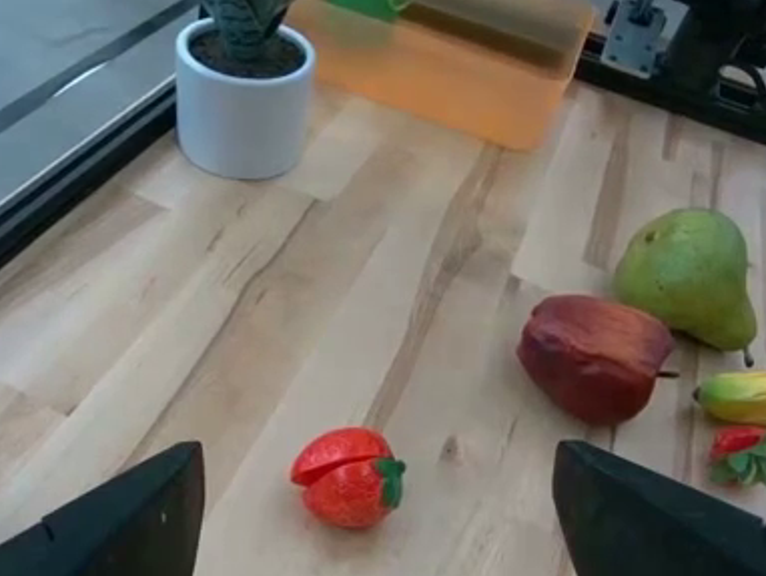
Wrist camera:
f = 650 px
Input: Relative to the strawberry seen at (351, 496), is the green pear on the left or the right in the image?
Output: Right.
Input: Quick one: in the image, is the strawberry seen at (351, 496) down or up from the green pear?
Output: Down.
